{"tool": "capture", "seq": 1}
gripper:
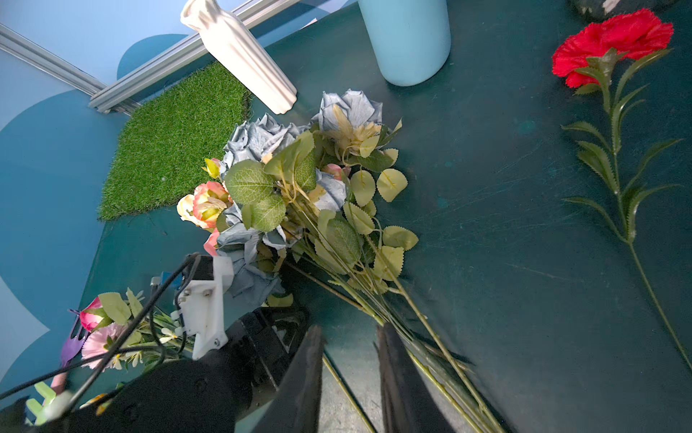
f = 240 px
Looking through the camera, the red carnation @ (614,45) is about 0.213 m away.
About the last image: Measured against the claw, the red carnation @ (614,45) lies right.
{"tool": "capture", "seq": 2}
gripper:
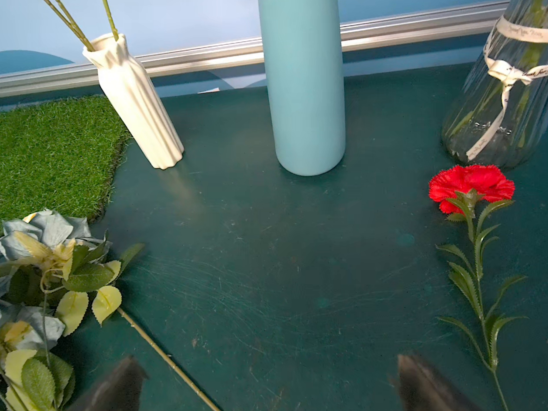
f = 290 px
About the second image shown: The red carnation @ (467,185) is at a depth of 0.313 m.
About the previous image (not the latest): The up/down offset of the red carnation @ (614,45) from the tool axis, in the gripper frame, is 0.110 m up.
